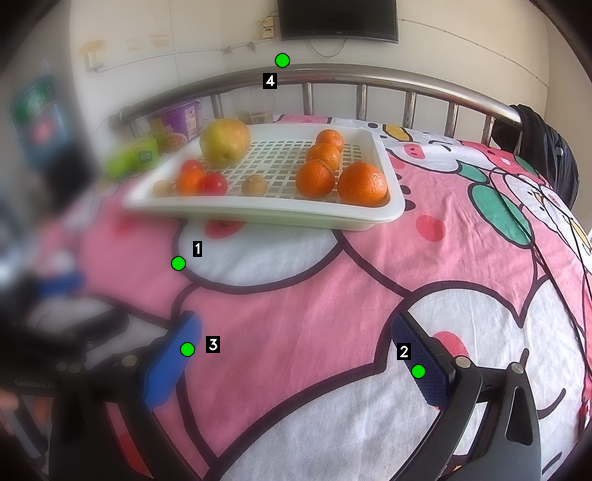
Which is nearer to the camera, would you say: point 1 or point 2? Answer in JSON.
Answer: {"estimate": "point 2"}
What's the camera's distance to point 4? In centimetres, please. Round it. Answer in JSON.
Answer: {"estimate_cm": 118}
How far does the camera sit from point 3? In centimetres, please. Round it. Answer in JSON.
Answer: {"estimate_cm": 9}
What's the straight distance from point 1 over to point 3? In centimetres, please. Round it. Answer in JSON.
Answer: {"estimate_cm": 12}
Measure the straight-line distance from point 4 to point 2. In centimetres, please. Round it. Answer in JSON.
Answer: {"estimate_cm": 174}
